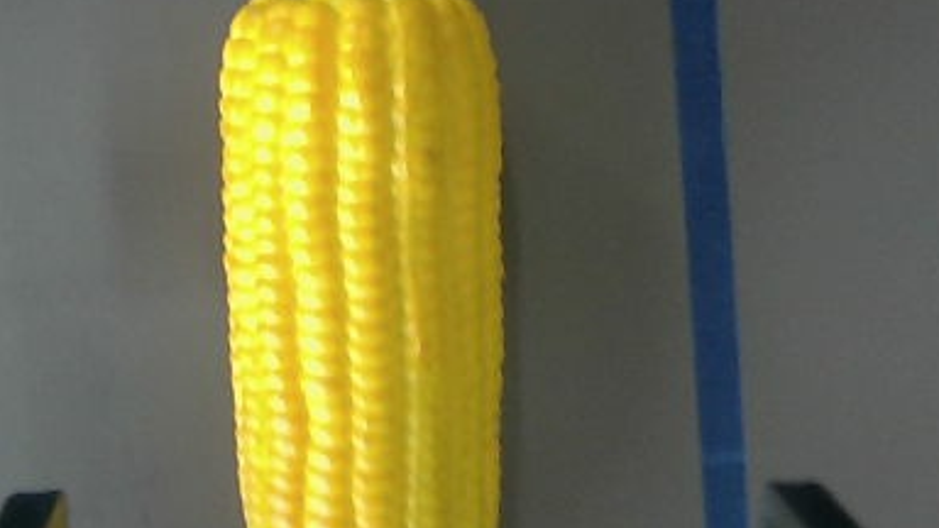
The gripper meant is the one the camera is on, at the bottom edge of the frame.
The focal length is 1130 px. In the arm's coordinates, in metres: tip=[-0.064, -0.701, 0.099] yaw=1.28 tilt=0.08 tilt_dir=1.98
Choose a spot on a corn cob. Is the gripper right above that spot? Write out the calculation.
Corn cob: pixel (360, 348)
Going straight down, the gripper lands at: (376, 426)
Offset right in the image ≈ -0.003 m
Offset up in the image ≈ 0.015 m
Image right, in the arm's axes = (cos(yaw), sin(yaw)) = (cos(1.28), sin(1.28)) = (0.287, 0.958)
Image up, in the arm's axes = (-sin(yaw), cos(yaw)) = (-0.958, 0.287)
Move = offset right × image right + offset up × image up = -0.003 × (0.287, 0.958) + 0.015 × (-0.958, 0.287) = (-0.015, 0.001) m
New position = tip + move = (-0.064, -0.701) + (-0.015, 0.001) = (-0.079, -0.700) m
Distance to move = √((-0.015)² + 0.001²) = 0.015 m
Lined up (within 0.02 m)? 0.015 < 0.02, so yes
